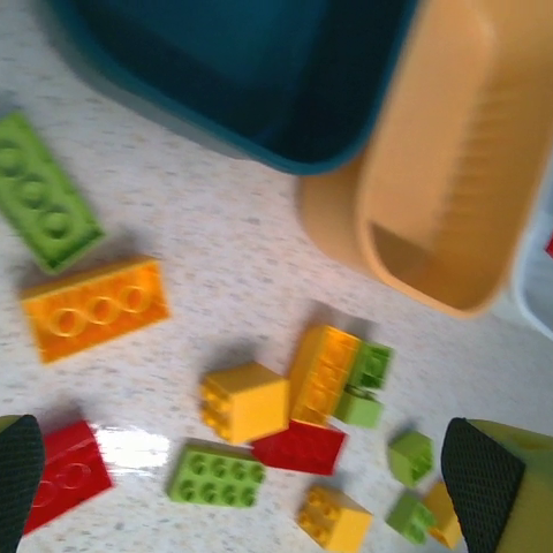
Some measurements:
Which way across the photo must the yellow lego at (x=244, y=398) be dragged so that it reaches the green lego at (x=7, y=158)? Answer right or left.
Left
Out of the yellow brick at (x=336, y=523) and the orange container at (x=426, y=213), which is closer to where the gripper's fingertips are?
The yellow brick
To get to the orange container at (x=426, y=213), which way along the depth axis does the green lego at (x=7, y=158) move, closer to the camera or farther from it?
Farther
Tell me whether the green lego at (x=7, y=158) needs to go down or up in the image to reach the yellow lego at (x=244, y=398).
Down
